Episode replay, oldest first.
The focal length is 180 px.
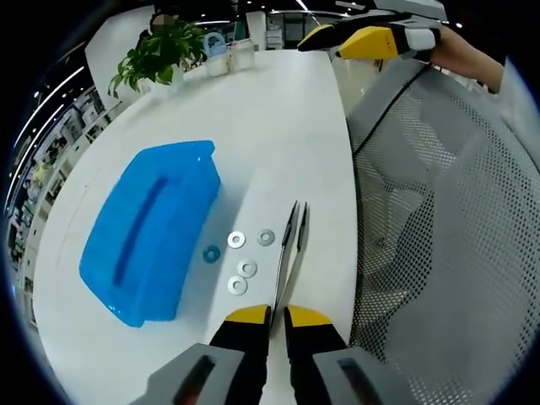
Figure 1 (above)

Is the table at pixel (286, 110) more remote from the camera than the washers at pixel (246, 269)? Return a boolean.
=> true
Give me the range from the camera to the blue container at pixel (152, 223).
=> roughly 165 millimeters
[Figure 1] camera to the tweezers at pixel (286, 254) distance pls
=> roughly 146 millimeters
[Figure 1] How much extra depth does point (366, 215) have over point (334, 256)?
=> roughly 52 millimeters
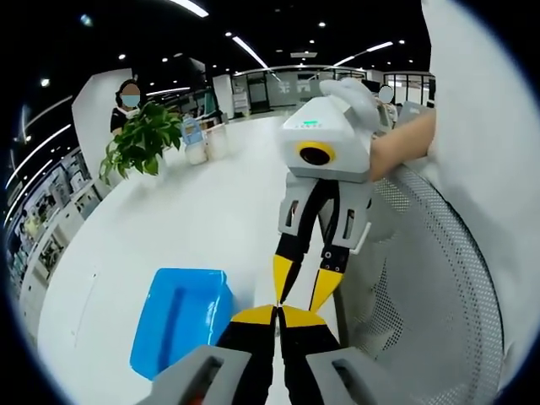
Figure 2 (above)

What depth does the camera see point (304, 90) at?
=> roughly 4670 millimeters
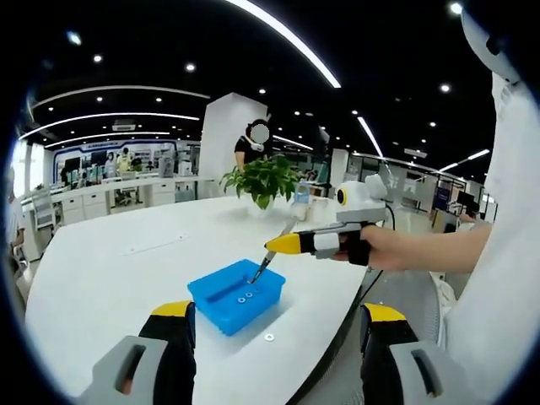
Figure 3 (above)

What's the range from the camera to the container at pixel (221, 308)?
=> roughly 307 millimeters
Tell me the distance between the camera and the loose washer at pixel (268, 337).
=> roughly 259 millimeters
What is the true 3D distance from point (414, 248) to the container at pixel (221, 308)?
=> roughly 353 millimeters
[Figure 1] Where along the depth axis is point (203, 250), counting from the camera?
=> roughly 151 millimeters
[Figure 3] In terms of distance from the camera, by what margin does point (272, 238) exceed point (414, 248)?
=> roughly 494 millimeters
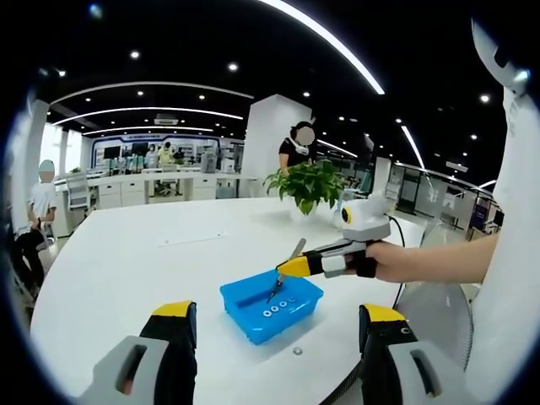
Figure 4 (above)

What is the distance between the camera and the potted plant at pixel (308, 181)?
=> roughly 786 millimeters
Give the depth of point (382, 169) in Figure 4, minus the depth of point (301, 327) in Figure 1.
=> 5129 millimeters
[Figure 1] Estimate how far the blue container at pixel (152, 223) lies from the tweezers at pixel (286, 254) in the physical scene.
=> roughly 153 millimeters
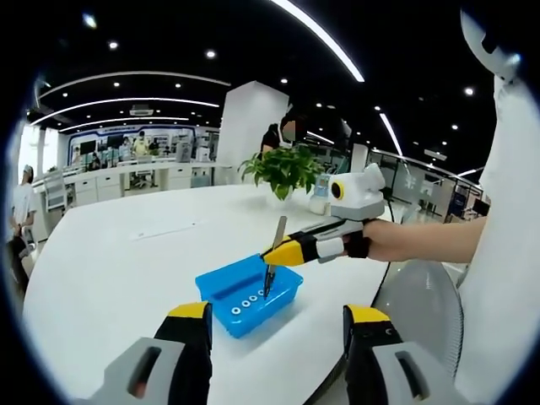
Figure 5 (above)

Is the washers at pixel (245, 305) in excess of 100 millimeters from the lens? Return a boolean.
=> true
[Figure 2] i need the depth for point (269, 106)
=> roughly 5042 millimeters
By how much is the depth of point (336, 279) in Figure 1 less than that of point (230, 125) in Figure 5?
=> 3037 millimeters
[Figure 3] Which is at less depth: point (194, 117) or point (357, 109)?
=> point (357, 109)
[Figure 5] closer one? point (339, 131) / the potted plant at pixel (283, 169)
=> the potted plant at pixel (283, 169)
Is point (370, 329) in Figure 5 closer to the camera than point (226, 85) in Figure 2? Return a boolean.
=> true
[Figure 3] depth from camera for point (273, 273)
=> roughly 372 millimeters
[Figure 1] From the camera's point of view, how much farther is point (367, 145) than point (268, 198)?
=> roughly 42 millimeters
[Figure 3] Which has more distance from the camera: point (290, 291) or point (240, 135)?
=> point (240, 135)
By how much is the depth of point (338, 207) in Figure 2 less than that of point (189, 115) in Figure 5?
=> 4421 millimeters
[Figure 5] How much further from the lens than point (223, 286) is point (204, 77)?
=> roughly 2179 millimeters
